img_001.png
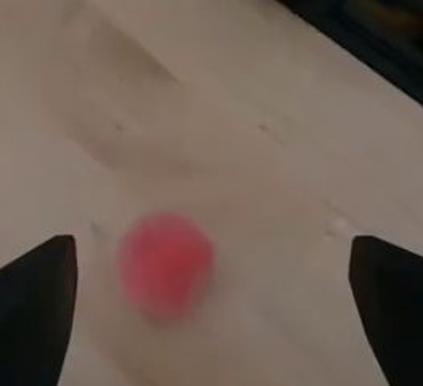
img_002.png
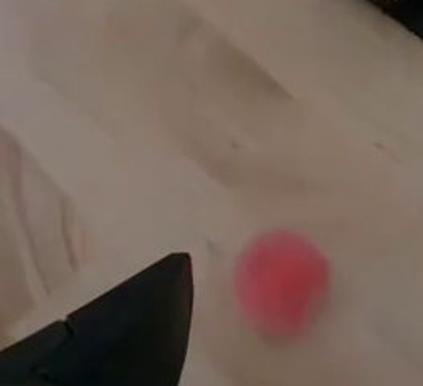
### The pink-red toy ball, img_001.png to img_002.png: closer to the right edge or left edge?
right edge

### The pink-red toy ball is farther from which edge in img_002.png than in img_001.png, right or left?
left

